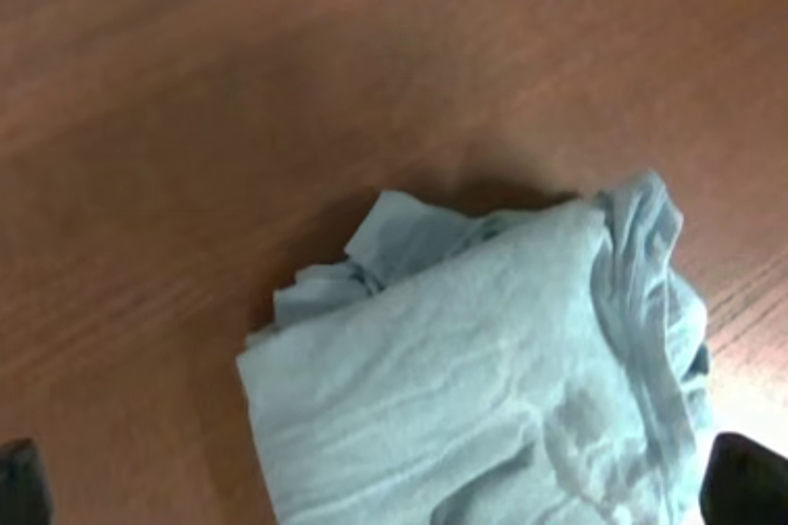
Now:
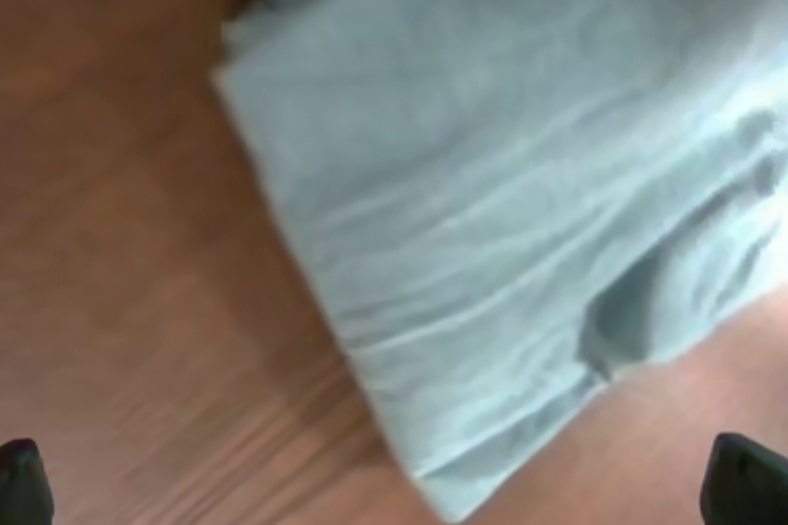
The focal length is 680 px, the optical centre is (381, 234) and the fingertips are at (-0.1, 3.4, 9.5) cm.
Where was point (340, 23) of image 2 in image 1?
[296, 343]
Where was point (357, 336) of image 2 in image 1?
[282, 513]
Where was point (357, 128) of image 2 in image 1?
[290, 392]
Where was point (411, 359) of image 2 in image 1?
out of view
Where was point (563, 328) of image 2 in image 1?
out of view
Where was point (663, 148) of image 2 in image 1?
[462, 427]
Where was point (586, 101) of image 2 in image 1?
[400, 393]
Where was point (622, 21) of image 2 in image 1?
[420, 357]
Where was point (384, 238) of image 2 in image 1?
[297, 453]
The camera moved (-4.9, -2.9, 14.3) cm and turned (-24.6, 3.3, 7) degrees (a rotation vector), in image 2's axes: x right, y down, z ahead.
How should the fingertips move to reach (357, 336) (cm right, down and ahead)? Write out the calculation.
Match in image 1: (282, 513)
Lens distortion: small
Corrected for the turn = (282, 513) rotated by (24.6, -3.3, -7) degrees = (266, 220)
Parallax in y = 220 - 336 = -116 px
Pixels from centre = 220 - 234 = -14 px
Depth = (focal length * move down - pixels from centre * move ahead) / parallax = (680 * (-2.9) - (-14) * 14.3) / (-116) = (-1972 - (-200.2)) / (-116) = -1771.8 / (-116) = 15.3 cm
Right of the camera = (x - centre x) * depth / focal length = (357 - 381) * 15.3 / 680 = -0.5 cm
Down from the camera = (y - centre y) * depth / focal length = (336 - 234) * 15.3 / 680 = 2.3 cm
Offset = (right, down, depth) - fingertips = (-0.5, 2.3, 15.3) - (-0.1, 3.4, 9.5) = (-0.4, -1.1, 5.8) cm
Between the fingers? no
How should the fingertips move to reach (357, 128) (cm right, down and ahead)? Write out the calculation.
Match in image 1: (290, 392)
Lens distortion: small
Corrected for the turn = (290, 392) rotated by (24.6, -3.3, -7) degrees = (252, 109)
Parallax in x = 252 - 357 = -105 px
Pixels from centre = 252 - 381 = -129 px
Depth = (focal length * move right - pixels from centre * move ahead) / parallax = (680 * (-4.9) - (-129) * 14.3) / (-105) = (-3332 - (-1844.7)) / (-105) = -1487.3 / (-105) = 14.2 cm
Right of the camera = (x - centre x) * depth / focal length = (357 - 381) * 14.2 / 680 = -0.5 cm
Down from the camera = (y - centre y) * depth / focal length = (128 - 234) * 14.2 / 680 = -2.2 cm
Offset = (right, down, depth) - fingertips = (-0.5, -2.2, 14.2) - (-0.1, 3.4, 9.5) = (-0.4, -5.6, 4.7) cm
Between the fingers? no
